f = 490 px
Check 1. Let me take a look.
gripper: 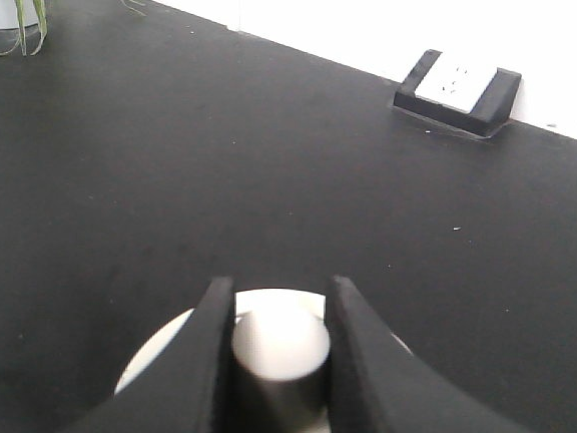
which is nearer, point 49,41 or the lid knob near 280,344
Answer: When point 49,41 and the lid knob near 280,344 are compared by distance to the camera, the closer is the lid knob near 280,344.
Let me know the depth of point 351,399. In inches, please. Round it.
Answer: The distance from the camera to point 351,399 is 4 inches.
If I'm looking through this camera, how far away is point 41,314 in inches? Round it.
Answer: The distance between the lens and point 41,314 is 16 inches.
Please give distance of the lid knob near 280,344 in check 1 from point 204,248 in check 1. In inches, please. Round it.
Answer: The real-world distance between the lid knob near 280,344 in check 1 and point 204,248 in check 1 is approximately 15 inches.
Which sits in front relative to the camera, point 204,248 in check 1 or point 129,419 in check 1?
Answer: Of point 204,248 in check 1 and point 129,419 in check 1, the one in front from the camera's view is point 129,419 in check 1.
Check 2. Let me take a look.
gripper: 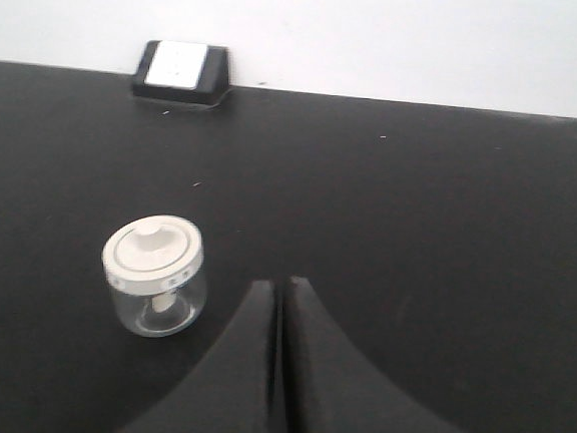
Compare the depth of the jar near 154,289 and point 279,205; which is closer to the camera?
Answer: Between the jar near 154,289 and point 279,205, the lens is nearest to the jar near 154,289.
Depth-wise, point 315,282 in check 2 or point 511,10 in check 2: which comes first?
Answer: Between point 315,282 in check 2 and point 511,10 in check 2, the one closer to the camera is point 315,282 in check 2.
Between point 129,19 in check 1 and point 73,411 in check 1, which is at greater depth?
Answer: Out of point 129,19 in check 1 and point 73,411 in check 1, the one further from the camera is point 129,19 in check 1.
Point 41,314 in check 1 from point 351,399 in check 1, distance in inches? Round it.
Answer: Measured in 3D, the distance from point 41,314 in check 1 to point 351,399 in check 1 is 15 inches.
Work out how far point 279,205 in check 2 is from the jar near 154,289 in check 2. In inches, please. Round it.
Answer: The actual distance between point 279,205 in check 2 and the jar near 154,289 in check 2 is close to 9 inches.
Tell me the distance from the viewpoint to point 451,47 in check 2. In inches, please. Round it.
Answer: The distance from the camera to point 451,47 in check 2 is 29 inches.
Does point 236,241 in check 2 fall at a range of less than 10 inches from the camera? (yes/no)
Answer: no
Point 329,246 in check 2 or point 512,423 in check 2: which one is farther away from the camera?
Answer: Comparing point 512,423 in check 2 and point 329,246 in check 2, the more distant object is point 329,246 in check 2.
